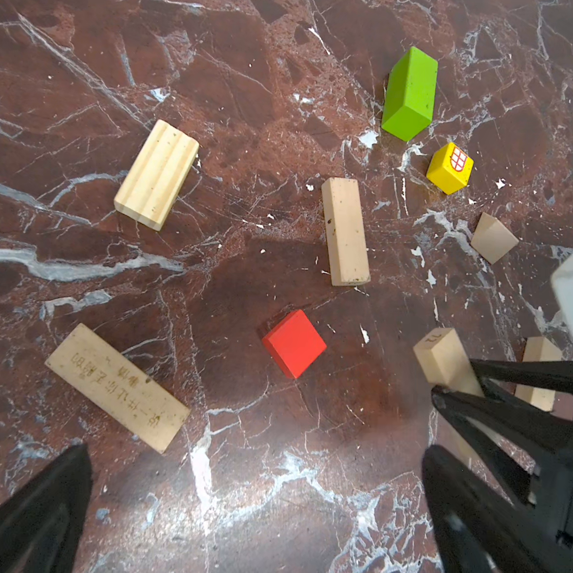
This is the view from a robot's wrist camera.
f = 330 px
[request] When the gripper slides sideways to push the small wood block near [84, 360], which side of the gripper trails, left or right, from the camera's view?
[reply] right
[request] Suppose the image is mirrored across its vertical midline. Is the small wood block near [84, 360] then right or left of centre?
[reply] right
